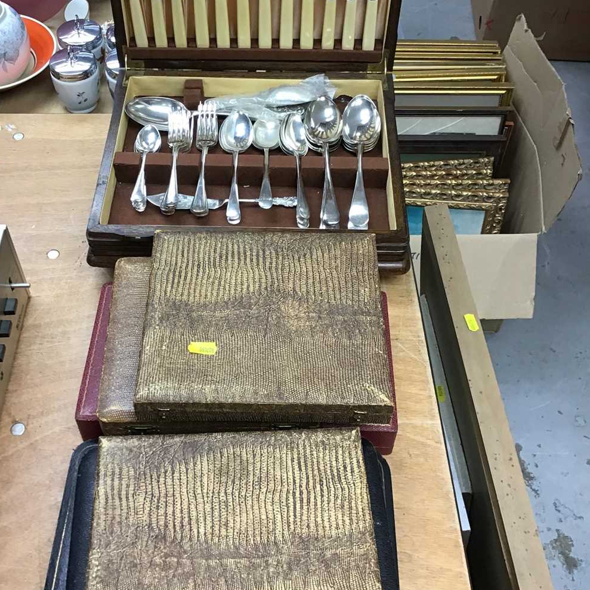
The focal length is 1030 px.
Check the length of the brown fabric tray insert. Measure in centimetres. 35
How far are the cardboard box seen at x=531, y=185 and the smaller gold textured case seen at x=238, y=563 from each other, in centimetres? 102
